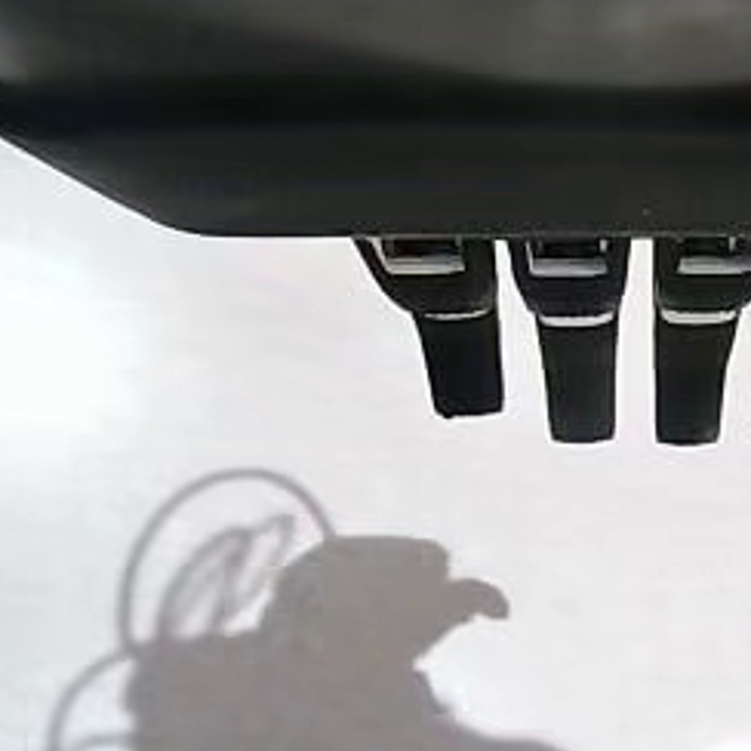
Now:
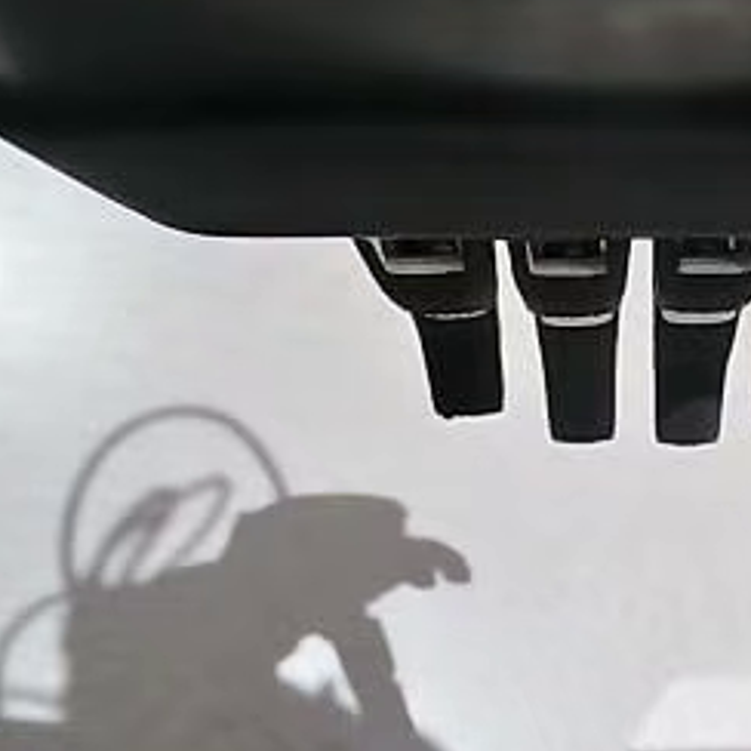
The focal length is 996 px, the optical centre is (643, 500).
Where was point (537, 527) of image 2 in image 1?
[554, 581]
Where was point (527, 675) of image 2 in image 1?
[549, 741]
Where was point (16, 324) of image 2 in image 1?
[4, 388]
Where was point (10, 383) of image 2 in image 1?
out of view
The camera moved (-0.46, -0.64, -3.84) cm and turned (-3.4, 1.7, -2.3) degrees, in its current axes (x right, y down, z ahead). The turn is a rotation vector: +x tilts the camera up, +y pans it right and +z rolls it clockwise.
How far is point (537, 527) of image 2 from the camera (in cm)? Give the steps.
In image 1: (554, 581)
Lens distortion: small
Without the rotation = (554, 581) rotated by (3.4, -1.7, 2.3) degrees = (522, 518)
Parallax in x = 522 - 537 = -15 px
Pixels from centre = 522 - 643 = -121 px
Depth = (focal length · move right - pixels from centre · move ahead) / parallax = (996 · (-0.46) - (-121) · (-3.84)) / (-15) = (-458.16 - 464.64) / (-15) = -922.8 / (-15) = 61.5 cm
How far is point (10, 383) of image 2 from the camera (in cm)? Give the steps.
In image 1: out of view, so can't triangulate
Estimated depth ≈ 54.6 cm
